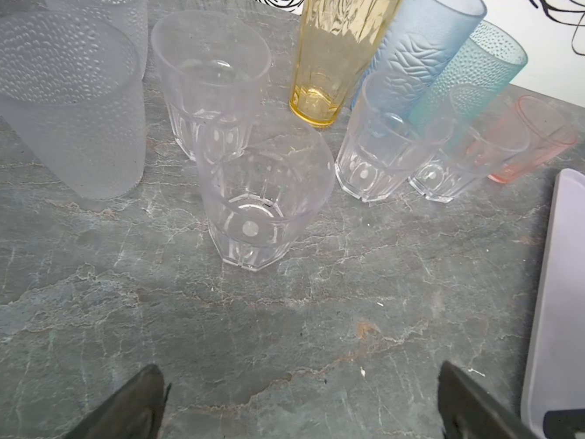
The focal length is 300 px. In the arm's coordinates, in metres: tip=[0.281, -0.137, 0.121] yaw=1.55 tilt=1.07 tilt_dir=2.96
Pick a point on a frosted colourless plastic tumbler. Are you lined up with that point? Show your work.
Frosted colourless plastic tumbler: at (54, 69)
Spot straight below the gripper: (246, 398)
Gap right in the picture ≈ -0.154 m
Gap up in the picture ≈ 0.173 m
Picture right, in the arm's axes = (cos(yaw), sin(yaw)) = (cos(1.55), sin(1.55)) = (0.021, 1.000)
Picture up, in the arm's axes = (-sin(yaw), cos(yaw)) = (-1.000, 0.021)
Move = gap right · picture right + gap up · picture up = -0.154 · (0.021, 1.000) + 0.173 · (-1.000, 0.021) = (-0.176, -0.150) m
Target = tip + move = (0.281, -0.137) + (-0.176, -0.150) = (0.105, -0.287) m
Distance to move = √((-0.176)² + (-0.150)²) = 0.231 m
Lined up (within 0.02 m)? 0.231 ≥ 0.02, so no
